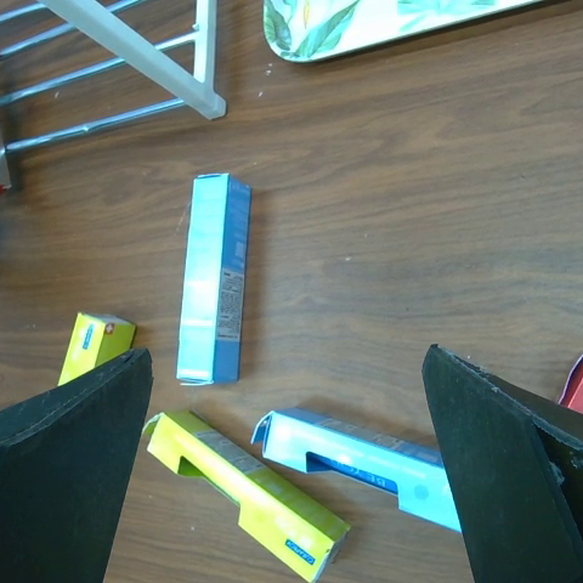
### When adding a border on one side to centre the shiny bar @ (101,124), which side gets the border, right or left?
left

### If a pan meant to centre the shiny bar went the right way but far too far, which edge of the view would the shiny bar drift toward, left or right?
right

